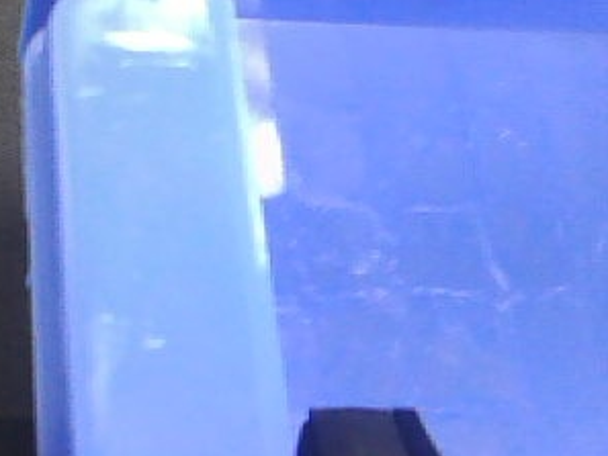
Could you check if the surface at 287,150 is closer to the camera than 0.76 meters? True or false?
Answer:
True
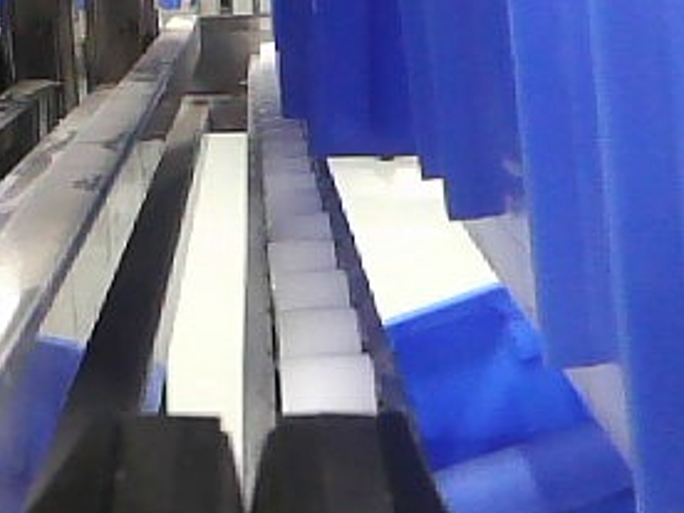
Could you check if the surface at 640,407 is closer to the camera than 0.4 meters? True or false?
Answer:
True
